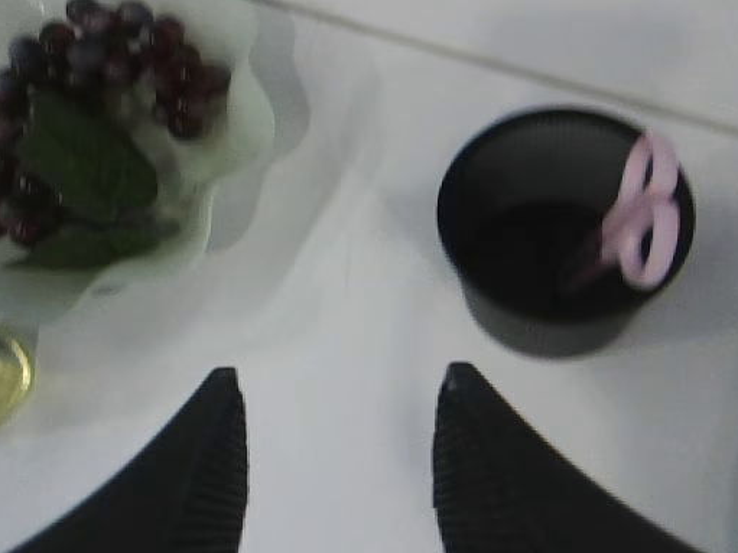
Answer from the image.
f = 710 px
distance the spot at (x=182, y=212) and the spot at (x=688, y=400)
[millimetres] Use a full sentence.
=> The Euclidean distance from the spot at (x=182, y=212) to the spot at (x=688, y=400) measures 262 millimetres.
Between the spot at (x=318, y=363) and the spot at (x=392, y=526), what's the distance? [millimetres] Use a full sentence.
=> The distance separating the spot at (x=318, y=363) and the spot at (x=392, y=526) is roughly 81 millimetres.
Range to the spot at (x=182, y=212)? [millimetres] Use a full sentence.
=> Seen from the camera, the spot at (x=182, y=212) lies at a depth of 382 millimetres.
Looking at this photo, what's the depth of the spot at (x=392, y=526)? [millimetres] Use a full sentence.
=> From where the picture was taken, the spot at (x=392, y=526) is about 323 millimetres away.
How far apart, point to point, are the spot at (x=289, y=210) and the spot at (x=435, y=98)? [millimetres] Use a full sentence.
=> The segment joining the spot at (x=289, y=210) and the spot at (x=435, y=98) has a length of 98 millimetres.
depth of the spot at (x=688, y=400)
[millimetres] Use a full sentence.
=> The picture puts the spot at (x=688, y=400) at a depth of 312 millimetres.
